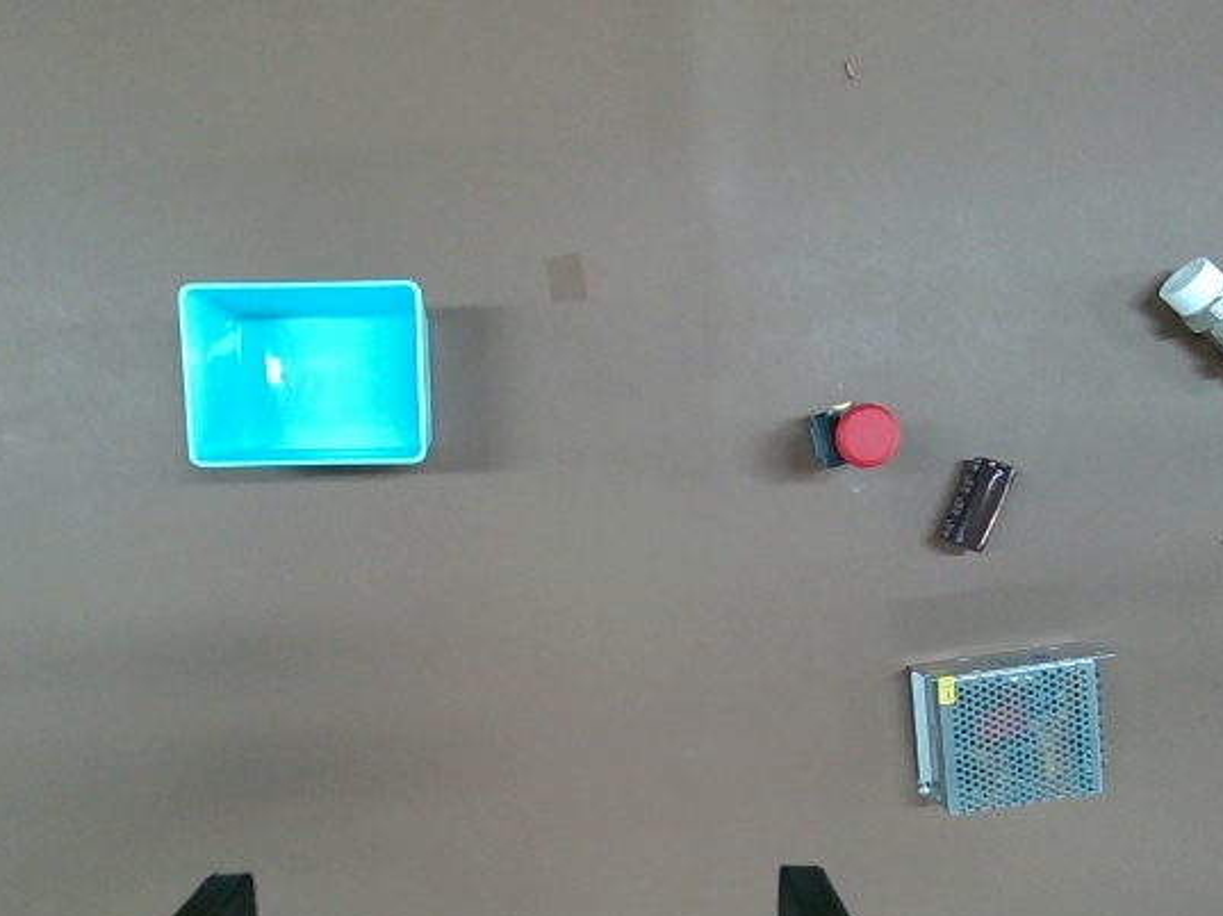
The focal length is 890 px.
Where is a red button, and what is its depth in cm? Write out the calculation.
Location: (868, 431)
Opposite edges: (834, 436), (898, 436)
Span in the image = 898 - 834 = 64 px
Physical span ≈ 3.9 cm
Depth = focal length * physical span / span in the image = 890 * 3.9 / 64 = 54.2 cm
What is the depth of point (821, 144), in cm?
58.2
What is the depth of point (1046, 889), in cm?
65.1
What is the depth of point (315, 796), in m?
0.628
